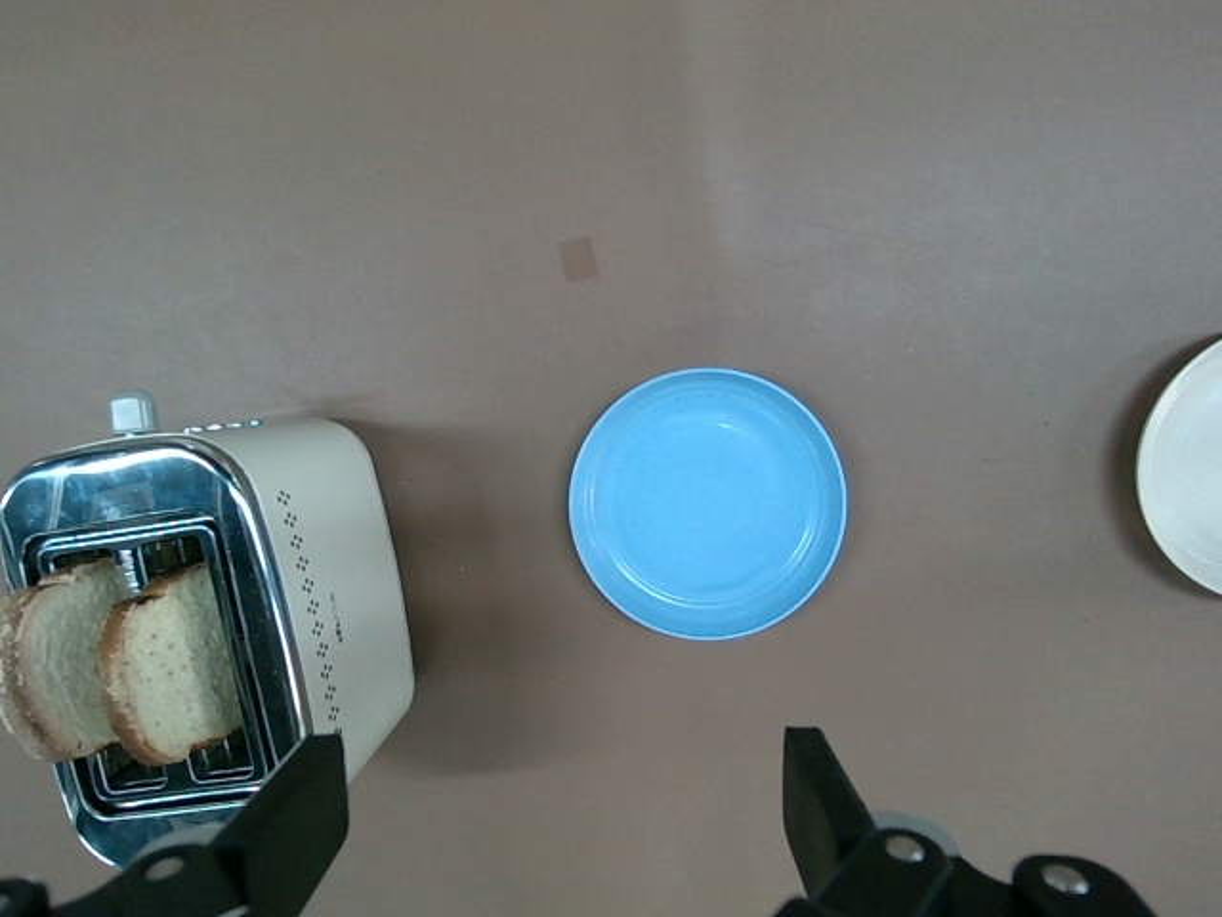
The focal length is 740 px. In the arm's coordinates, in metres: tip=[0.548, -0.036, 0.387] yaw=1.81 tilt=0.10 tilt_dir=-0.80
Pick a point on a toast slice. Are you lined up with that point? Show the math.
Toast slice: pixel (52, 707)
Going straight down, the gripper lands at: (646, 478)
Error right in the image ~ -0.299 m
Error up in the image ~ -0.087 m
Image right, in the arm's axes = (cos(yaw), sin(yaw)) = (cos(1.81), sin(1.81)) = (-0.237, 0.972)
Image up, in the arm's axes = (-sin(yaw), cos(yaw)) = (-0.972, -0.237)
Move = error right * image right + error up * image up = -0.299 * (-0.237, 0.972) + (-0.087) * (-0.972, -0.237) = (0.155, -0.270) m
New position = tip + move = (0.548, -0.036) + (0.155, -0.270) = (0.703, -0.306) m
Length of the move = sqrt(0.155**2 + (-0.270)**2) = 0.311 m
Lined up (within 0.02 m)? 0.311 >= 0.02, so no
